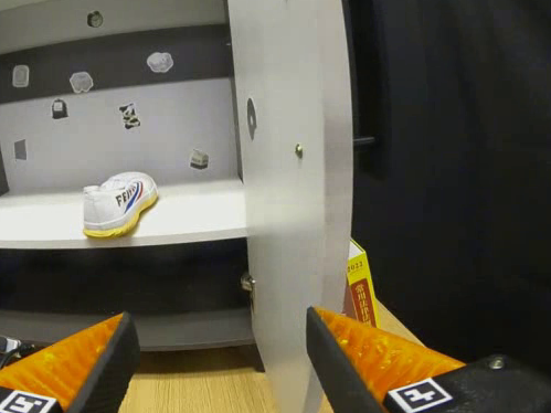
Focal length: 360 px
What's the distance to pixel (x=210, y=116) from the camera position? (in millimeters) About 607 millimeters.
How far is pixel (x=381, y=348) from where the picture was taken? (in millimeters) About 117 millimeters.
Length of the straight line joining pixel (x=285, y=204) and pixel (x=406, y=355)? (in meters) About 0.141 meters.
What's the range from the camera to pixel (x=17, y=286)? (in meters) About 0.553 meters.
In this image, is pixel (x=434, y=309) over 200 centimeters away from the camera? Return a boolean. False
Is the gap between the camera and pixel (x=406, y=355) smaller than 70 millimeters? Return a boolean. False
